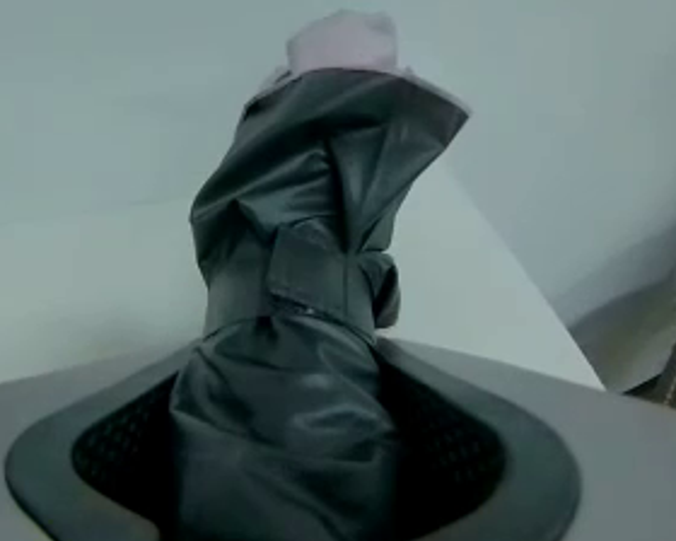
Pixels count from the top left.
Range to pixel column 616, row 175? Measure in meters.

Depth: 0.324 metres.

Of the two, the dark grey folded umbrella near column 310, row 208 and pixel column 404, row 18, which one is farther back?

My answer is pixel column 404, row 18.

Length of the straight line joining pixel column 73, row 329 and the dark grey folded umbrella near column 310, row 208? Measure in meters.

About 0.167 metres apart.

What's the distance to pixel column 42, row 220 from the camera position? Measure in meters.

It's about 0.257 metres away.

